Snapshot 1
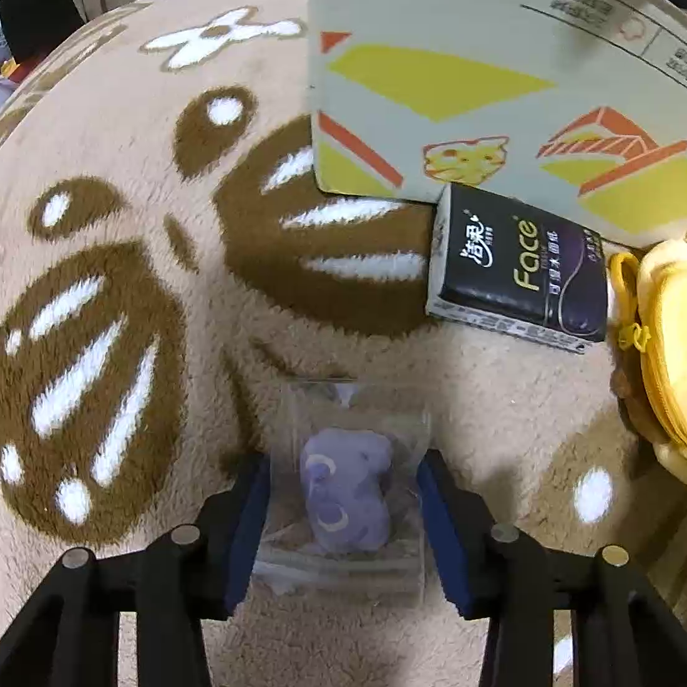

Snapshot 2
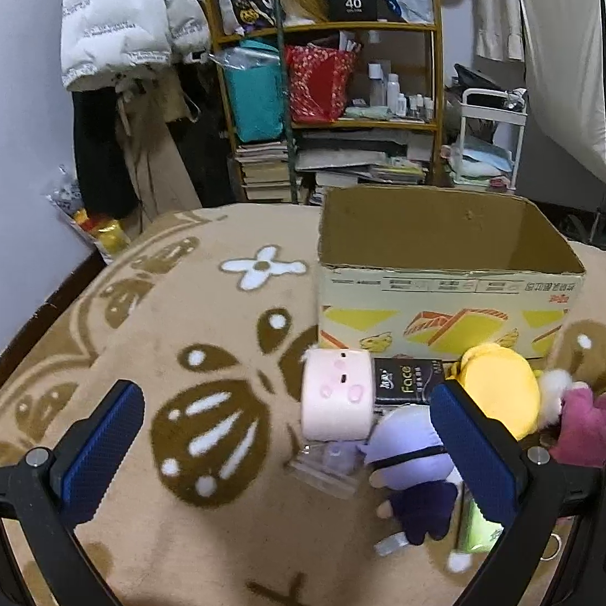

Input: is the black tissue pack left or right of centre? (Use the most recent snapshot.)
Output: Right.
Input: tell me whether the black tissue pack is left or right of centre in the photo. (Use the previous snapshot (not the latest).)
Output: Right.
